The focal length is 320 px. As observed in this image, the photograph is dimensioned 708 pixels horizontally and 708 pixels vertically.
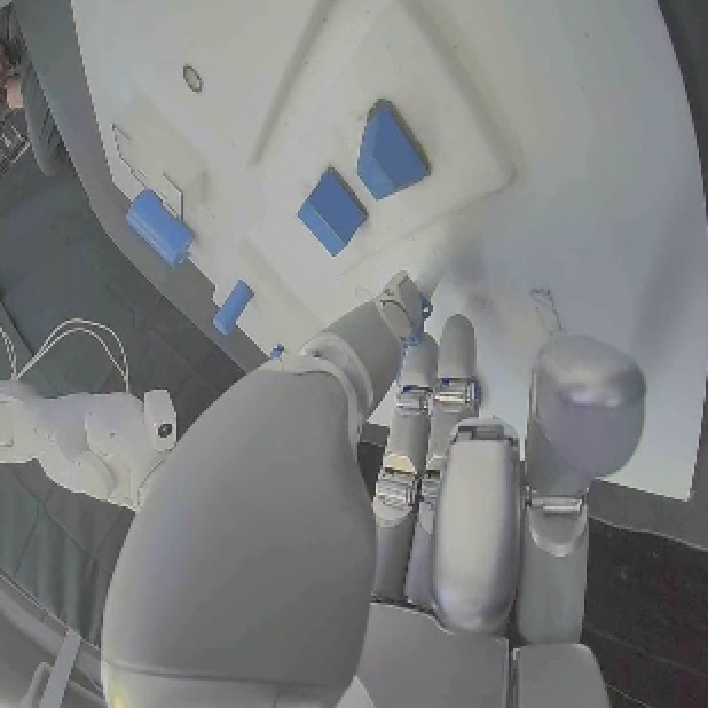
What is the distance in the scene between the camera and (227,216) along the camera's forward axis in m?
0.217

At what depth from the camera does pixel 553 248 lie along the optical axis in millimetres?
95

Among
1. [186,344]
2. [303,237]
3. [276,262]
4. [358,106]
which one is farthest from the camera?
[186,344]

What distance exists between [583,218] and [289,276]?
187 mm

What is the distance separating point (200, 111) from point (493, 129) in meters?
0.139

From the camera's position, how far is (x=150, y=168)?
0.183 meters

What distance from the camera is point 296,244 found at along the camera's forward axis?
0.186 m

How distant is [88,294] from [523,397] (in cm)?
147.4

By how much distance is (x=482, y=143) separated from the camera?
0.266 ft

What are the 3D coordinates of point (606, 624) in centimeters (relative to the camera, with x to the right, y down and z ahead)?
(43.5, 34.0, 33.9)

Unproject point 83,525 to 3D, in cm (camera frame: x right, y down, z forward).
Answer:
(-103.8, 47.6, 83.7)

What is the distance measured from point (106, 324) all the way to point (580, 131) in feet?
4.720

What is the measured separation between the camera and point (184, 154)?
0.174 metres

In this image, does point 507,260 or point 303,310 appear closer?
point 507,260

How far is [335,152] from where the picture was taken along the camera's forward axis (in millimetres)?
114

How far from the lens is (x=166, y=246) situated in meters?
0.262

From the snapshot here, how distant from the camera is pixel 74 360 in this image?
0.959 meters

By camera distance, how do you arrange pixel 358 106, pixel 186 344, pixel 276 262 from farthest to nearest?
pixel 186 344 → pixel 276 262 → pixel 358 106

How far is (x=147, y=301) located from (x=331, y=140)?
1354 mm

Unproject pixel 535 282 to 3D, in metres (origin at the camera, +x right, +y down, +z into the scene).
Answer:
(0.069, -0.024, 0.109)

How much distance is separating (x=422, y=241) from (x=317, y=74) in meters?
0.068

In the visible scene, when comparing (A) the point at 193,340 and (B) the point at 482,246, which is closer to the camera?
(B) the point at 482,246

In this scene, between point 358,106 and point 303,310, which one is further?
point 303,310
